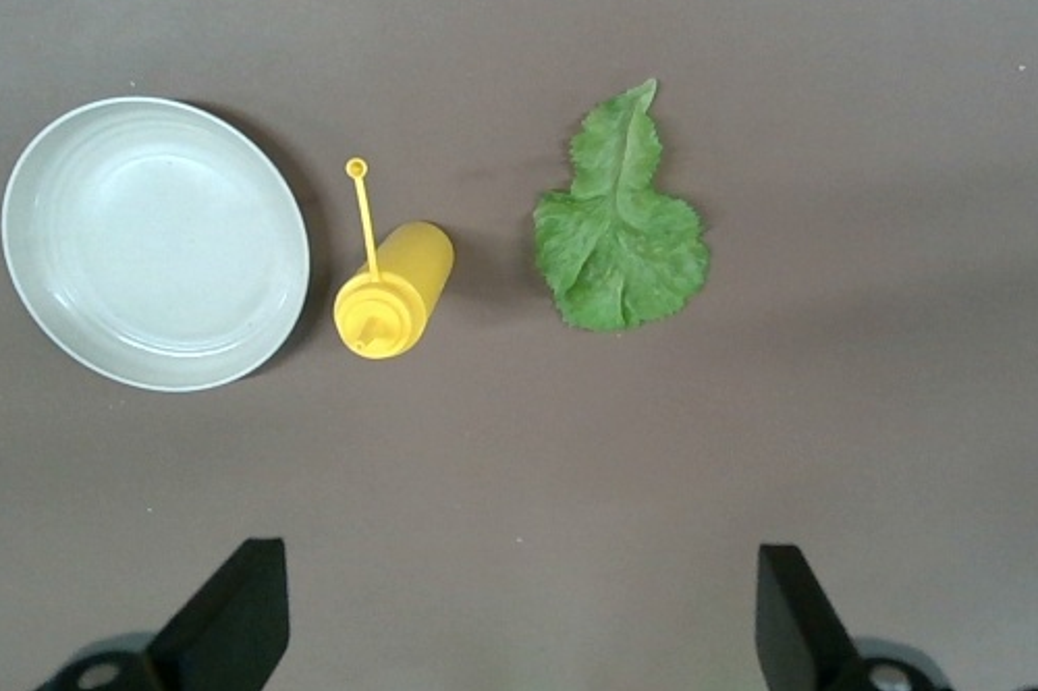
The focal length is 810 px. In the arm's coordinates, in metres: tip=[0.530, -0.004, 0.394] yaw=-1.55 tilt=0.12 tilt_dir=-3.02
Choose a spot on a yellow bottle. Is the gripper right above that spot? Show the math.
Yellow bottle: at (385, 303)
Going straight down, the gripper lands at: (552, 231)
Offset right in the picture ≈ -0.083 m
Offset up in the picture ≈ -0.011 m
Picture right, in the arm's axes = (cos(yaw), sin(yaw)) = (cos(-1.55), sin(-1.55)) = (0.021, -1.000)
Picture up, in the arm's axes = (-sin(yaw), cos(yaw)) = (1.000, 0.021)
Move = offset right · picture right + offset up · picture up = -0.083 · (0.021, -1.000) + (-0.011) · (1.000, 0.021) = (-0.013, 0.083) m
Target = tip + move = (0.530, -0.004) + (-0.013, 0.083) = (0.517, 0.079) m
Length of the move = √((-0.013)² + 0.083²) = 0.084 m
Lined up (within 0.02 m)? 0.084 ≥ 0.02, so no
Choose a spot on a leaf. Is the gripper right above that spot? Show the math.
Leaf: at (621, 252)
Going straight down, the gripper lands at: (552, 231)
Offset right in the picture ≈ 0.045 m
Offset up in the picture ≈ -0.015 m
Picture right, in the arm's axes = (cos(yaw), sin(yaw)) = (cos(-1.55), sin(-1.55)) = (0.021, -1.000)
Picture up, in the arm's axes = (-sin(yaw), cos(yaw)) = (1.000, 0.021)
Move = offset right · picture right + offset up · picture up = 0.045 · (0.021, -1.000) + (-0.015) · (1.000, 0.021) = (-0.014, -0.045) m
Target = tip + move = (0.530, -0.004) + (-0.014, -0.045) = (0.516, -0.049) m
Length of the move = √((-0.014)² + (-0.045)²) = 0.047 m
Lined up (within 0.02 m)? 0.047 ≥ 0.02, so no
